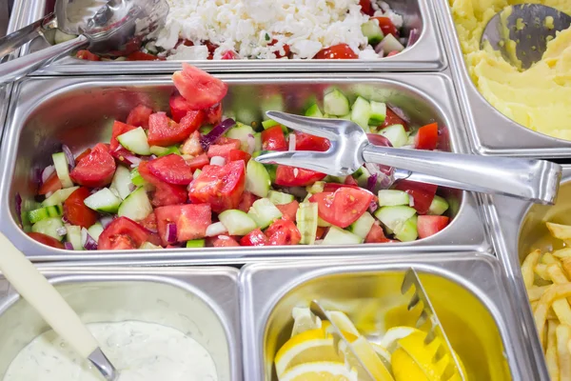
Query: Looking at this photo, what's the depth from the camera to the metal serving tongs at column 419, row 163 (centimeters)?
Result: 54.4 centimeters.
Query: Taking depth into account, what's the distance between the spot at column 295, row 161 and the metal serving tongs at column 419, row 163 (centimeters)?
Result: 8.9 centimeters.
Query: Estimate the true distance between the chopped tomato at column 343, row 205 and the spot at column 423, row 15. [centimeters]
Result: 20.1 centimeters.
